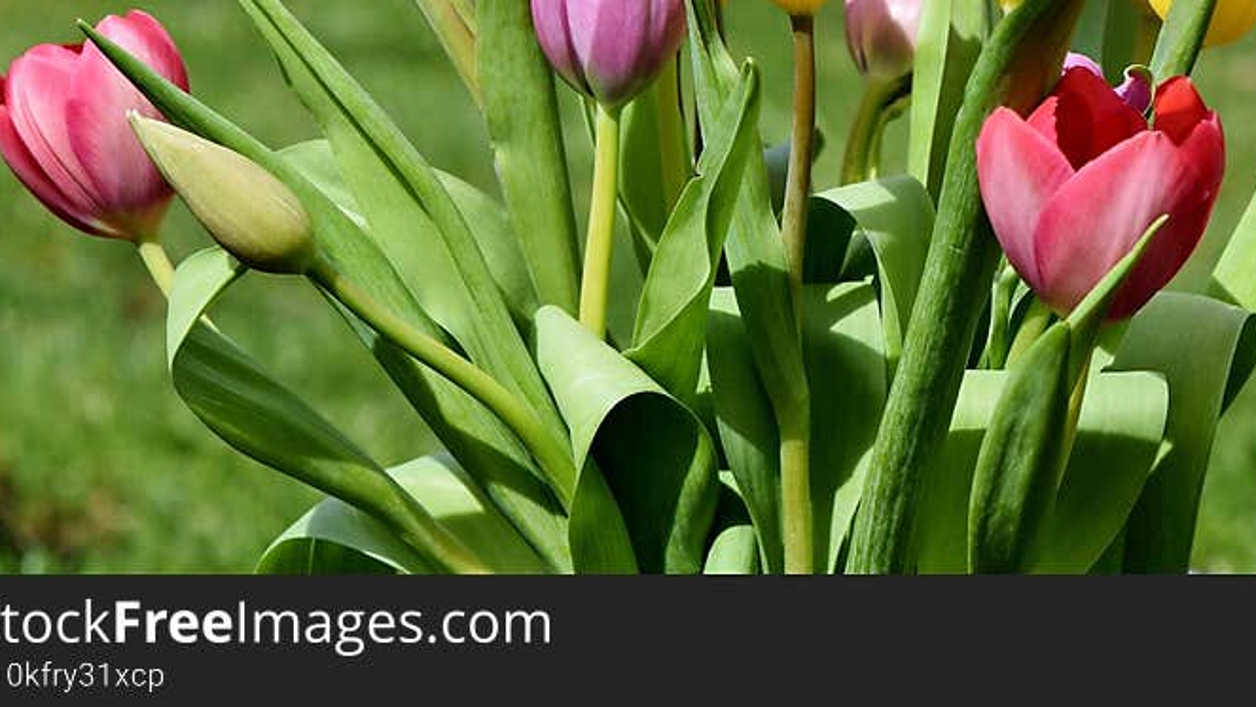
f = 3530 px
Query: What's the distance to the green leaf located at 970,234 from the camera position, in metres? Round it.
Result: 0.74 m.
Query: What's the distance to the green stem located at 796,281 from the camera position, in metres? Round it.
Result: 0.81 m.
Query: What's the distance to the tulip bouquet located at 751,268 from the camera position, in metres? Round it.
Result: 0.79 m.
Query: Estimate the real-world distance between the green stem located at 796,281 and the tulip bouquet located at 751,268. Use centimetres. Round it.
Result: 2 cm.
